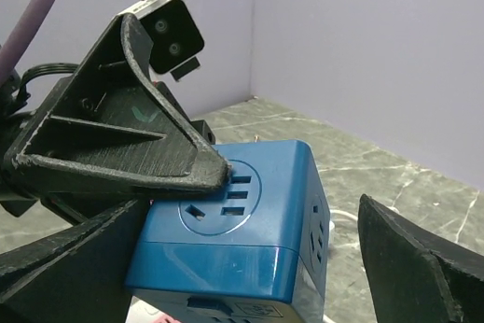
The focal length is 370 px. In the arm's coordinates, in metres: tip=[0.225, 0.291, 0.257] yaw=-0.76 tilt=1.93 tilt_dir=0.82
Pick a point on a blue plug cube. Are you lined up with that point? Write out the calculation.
Blue plug cube: at (230, 228)
Where the gripper would land, going straight down: (252, 206)
Offset right in the picture ≈ -0.005 m
Offset up in the picture ≈ -0.027 m
Picture right, in the arm's axes = (cos(yaw), sin(yaw)) = (cos(-0.76), sin(-0.76)) = (0.725, -0.689)
Picture up, in the arm's axes = (-sin(yaw), cos(yaw)) = (0.689, 0.725)
Move = offset right × picture right + offset up × picture up = -0.005 × (0.725, -0.689) + (-0.027) × (0.689, 0.725) = (-0.022, -0.016) m
Target = tip + move = (0.225, 0.291) + (-0.022, -0.016) = (0.203, 0.275) m
Length of the move = √((-0.022)² + (-0.016)²) = 0.027 m
Lined up (within 0.02 m)? 0.027 ≥ 0.02, so no
